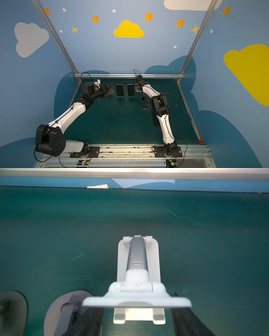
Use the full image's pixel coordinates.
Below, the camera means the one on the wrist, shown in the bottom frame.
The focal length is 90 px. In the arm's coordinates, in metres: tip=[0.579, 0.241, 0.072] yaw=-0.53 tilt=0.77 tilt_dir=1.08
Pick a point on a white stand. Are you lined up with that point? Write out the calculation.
White stand: at (138, 261)
Spot straight below the gripper: (134, 299)
Gap right in the image ≈ 0.004 m
Gap up in the image ≈ 0.034 m
Image right, in the arm's axes = (cos(yaw), sin(yaw)) = (cos(-0.53), sin(-0.53)) = (0.863, -0.506)
Image up, in the arm's axes = (-sin(yaw), cos(yaw)) = (0.506, 0.863)
Move = gap right · image right + gap up · image up = 0.004 · (0.863, -0.506) + 0.034 · (0.506, 0.863) = (0.021, 0.027) m
Goal = tip + move = (0.579, 0.241) + (0.021, 0.027) = (0.600, 0.268) m
Distance to move = √(0.021² + 0.027²) = 0.034 m
Lined up (within 0.02 m)? 0.034 ≥ 0.02, so no
